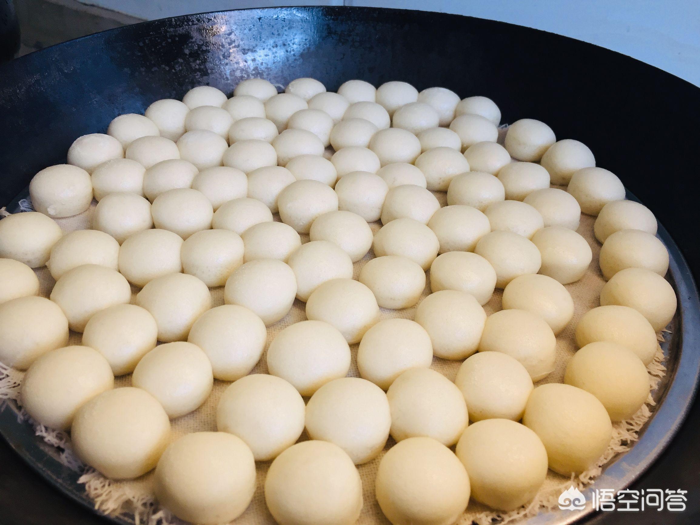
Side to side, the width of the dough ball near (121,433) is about 55 mm.
